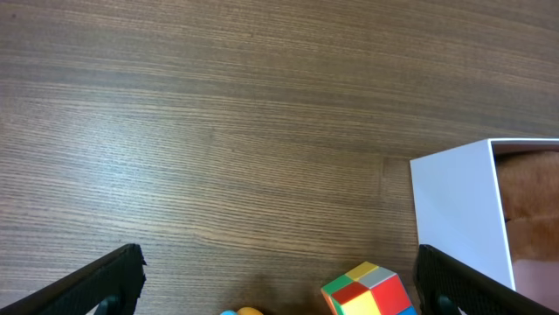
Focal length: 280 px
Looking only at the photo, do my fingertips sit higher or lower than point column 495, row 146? lower
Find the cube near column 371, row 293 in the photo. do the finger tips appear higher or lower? higher
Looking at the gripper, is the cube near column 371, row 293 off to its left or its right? right
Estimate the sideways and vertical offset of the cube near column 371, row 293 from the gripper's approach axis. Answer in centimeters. 6.6 to the right, 10.4 down
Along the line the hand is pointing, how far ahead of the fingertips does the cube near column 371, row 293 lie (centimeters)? 6.8
